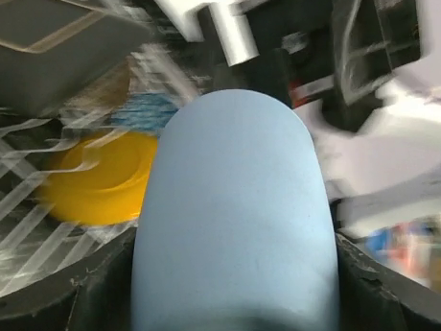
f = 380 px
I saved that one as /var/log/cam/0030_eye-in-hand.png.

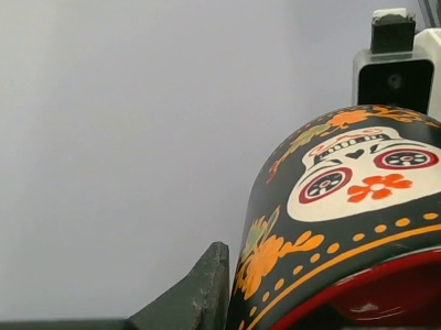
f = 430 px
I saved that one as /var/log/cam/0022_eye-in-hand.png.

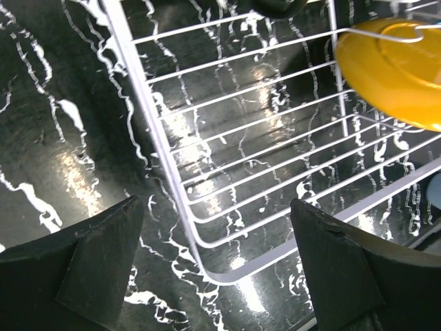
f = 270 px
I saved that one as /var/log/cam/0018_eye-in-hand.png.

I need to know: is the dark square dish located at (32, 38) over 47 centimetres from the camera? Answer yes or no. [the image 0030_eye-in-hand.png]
no
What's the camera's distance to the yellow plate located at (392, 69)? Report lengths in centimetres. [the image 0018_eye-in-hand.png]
23.8 centimetres
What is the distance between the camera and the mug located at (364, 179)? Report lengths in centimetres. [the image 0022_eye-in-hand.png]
9.9 centimetres
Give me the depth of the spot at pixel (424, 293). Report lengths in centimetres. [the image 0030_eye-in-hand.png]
8.0 centimetres
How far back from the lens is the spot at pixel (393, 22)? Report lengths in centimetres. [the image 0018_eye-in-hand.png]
25.8 centimetres
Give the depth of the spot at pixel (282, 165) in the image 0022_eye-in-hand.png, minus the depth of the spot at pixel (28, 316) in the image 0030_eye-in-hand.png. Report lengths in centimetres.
8.0 centimetres
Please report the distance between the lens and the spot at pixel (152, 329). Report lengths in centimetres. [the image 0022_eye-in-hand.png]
7.7 centimetres
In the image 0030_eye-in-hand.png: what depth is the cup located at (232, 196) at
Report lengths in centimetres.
10.6 centimetres
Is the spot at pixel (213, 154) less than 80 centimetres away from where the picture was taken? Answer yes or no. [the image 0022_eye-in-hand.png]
yes
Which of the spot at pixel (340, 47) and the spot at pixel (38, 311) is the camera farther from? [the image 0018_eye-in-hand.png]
the spot at pixel (340, 47)
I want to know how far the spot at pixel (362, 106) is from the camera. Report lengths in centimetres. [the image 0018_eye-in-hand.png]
33.1 centimetres
